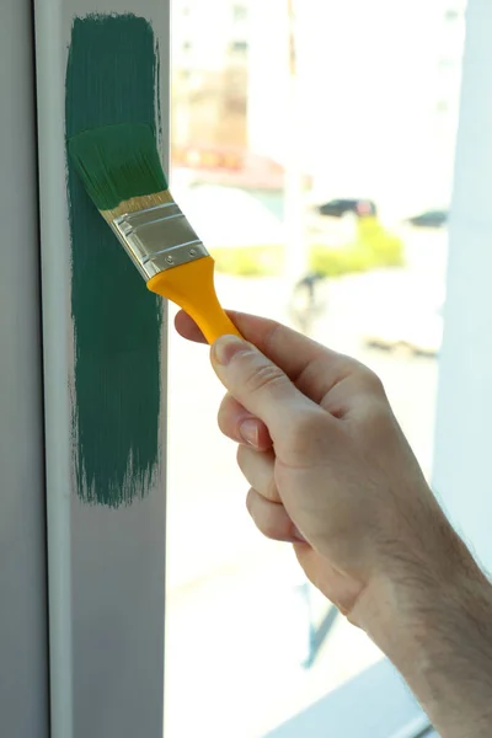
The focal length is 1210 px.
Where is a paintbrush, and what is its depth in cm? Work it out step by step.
Position in the image: (149, 219)
Edge pixels: (95, 128), (220, 335)
Apparent size = √((220 − 95)² + (335 − 128)²) = 242 px
Physical size ≈ 13.5 cm
Distance = focal length × physical size / apparent size = 1210 × 13.5 / 242 = 67.5 cm
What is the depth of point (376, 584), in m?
0.717
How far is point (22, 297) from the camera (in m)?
0.695
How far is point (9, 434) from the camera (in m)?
0.708
